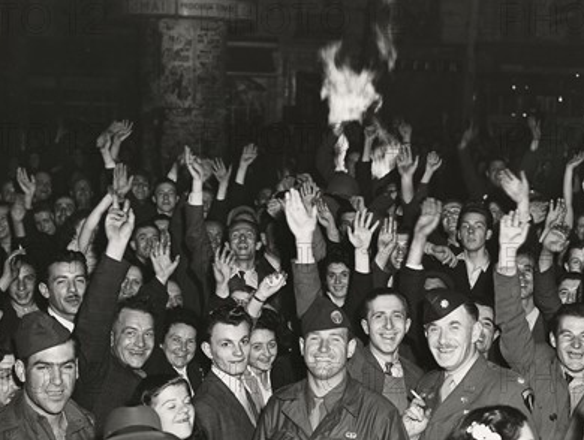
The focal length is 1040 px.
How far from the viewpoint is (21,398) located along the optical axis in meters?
5.07

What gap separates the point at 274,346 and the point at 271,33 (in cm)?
2437

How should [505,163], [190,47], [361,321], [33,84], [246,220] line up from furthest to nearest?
[33,84]
[190,47]
[505,163]
[246,220]
[361,321]

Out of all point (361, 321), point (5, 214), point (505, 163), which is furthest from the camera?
point (505, 163)

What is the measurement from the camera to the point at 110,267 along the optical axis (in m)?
6.22

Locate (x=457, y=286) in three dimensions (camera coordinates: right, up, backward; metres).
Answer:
(1.31, -0.53, -8.17)

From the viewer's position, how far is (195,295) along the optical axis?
9302mm

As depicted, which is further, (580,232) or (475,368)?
(580,232)

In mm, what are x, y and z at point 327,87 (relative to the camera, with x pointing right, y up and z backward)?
(1006, 3784, -29639)

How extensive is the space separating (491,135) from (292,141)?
521 cm

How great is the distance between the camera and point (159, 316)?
7334mm

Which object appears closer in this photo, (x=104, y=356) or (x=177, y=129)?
(x=104, y=356)

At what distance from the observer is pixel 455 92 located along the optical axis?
2999cm

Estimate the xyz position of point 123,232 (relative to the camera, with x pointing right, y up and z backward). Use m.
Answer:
(-1.07, -0.08, -6.68)

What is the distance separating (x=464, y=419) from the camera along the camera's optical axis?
4344 millimetres

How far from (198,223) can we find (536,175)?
8.95m

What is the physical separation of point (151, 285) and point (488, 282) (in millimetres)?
2651

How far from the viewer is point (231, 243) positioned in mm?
8931

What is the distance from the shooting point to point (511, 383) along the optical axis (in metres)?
5.45

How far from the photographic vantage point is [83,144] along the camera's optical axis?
23356 millimetres

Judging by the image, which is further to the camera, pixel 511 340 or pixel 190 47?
pixel 190 47

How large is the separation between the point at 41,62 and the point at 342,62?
8602 millimetres

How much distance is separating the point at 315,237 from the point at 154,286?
152 cm
